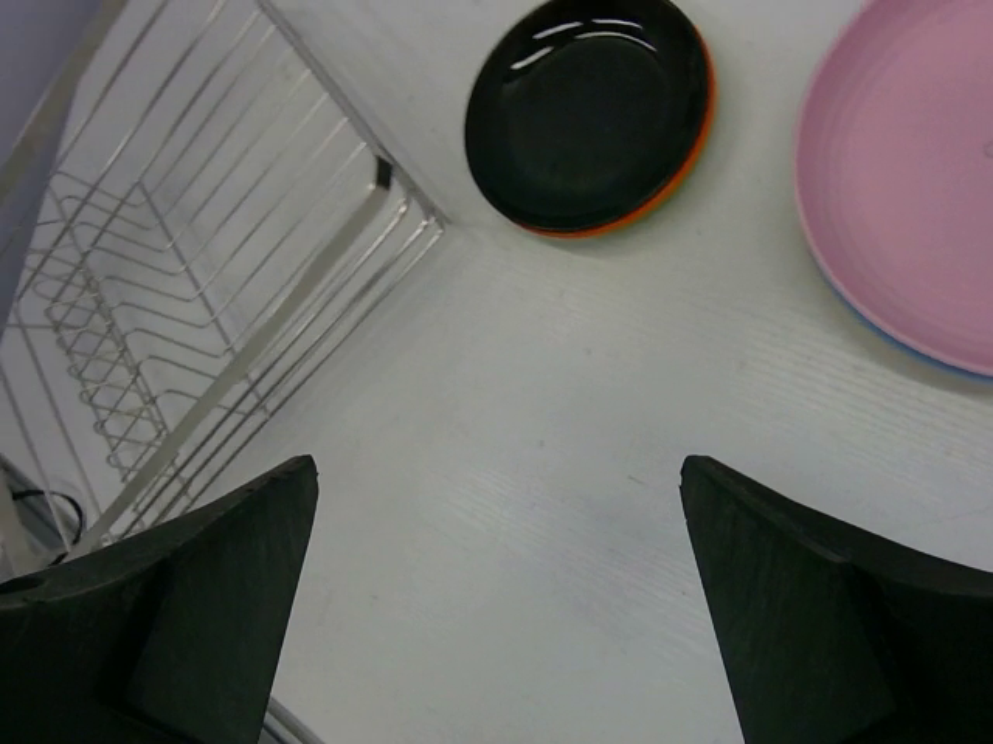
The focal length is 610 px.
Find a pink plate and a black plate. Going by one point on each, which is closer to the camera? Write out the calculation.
Pink plate: at (916, 186), depth ~ 28.3 cm
Black plate: at (587, 113), depth ~ 36.9 cm
Compare the depths: 28.3 < 36.9
Closer to the camera: pink plate
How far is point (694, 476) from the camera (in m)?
0.140
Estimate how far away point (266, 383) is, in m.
0.484
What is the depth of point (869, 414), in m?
0.305
